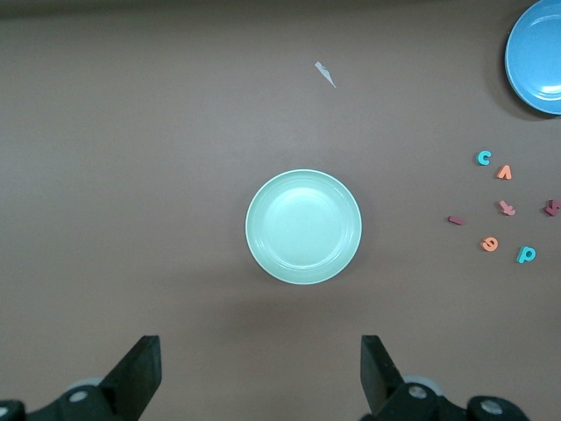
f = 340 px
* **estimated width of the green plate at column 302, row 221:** 20cm
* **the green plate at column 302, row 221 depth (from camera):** 60cm
